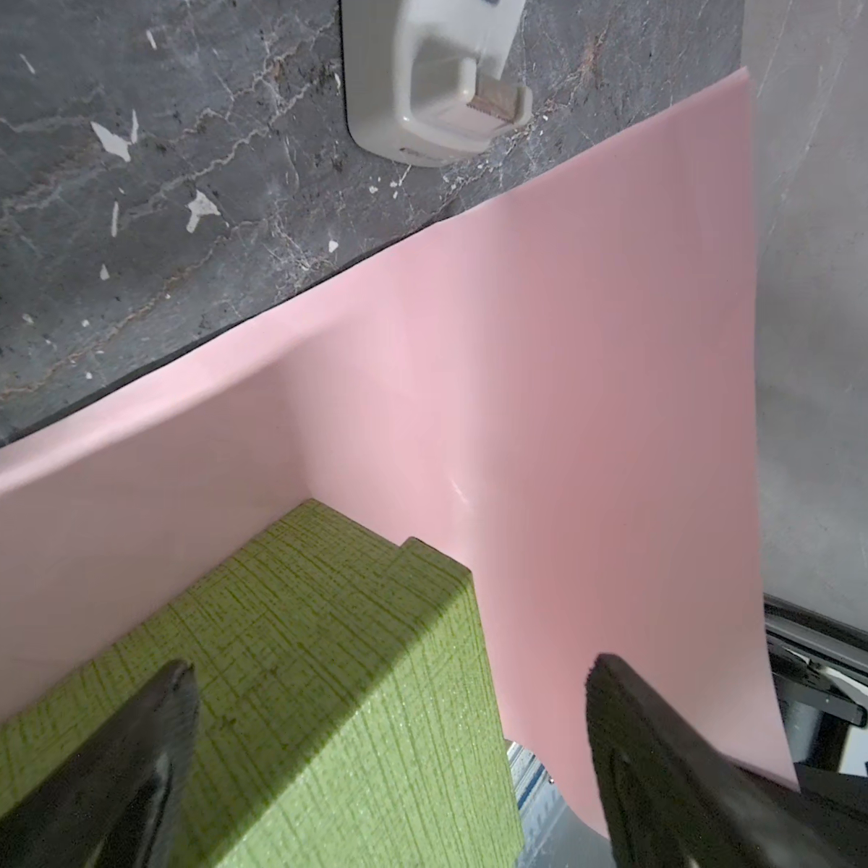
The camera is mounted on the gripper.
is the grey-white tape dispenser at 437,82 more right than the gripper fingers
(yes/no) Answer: Yes
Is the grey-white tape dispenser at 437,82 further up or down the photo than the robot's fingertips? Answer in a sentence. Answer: The grey-white tape dispenser at 437,82 is further up in the photo.
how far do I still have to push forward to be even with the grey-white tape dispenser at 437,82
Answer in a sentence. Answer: The axial distance from the jaws to the grey-white tape dispenser at 437,82 is 10.7 centimetres.
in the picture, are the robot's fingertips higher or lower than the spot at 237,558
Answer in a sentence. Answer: The robot's fingertips are lower in the picture.
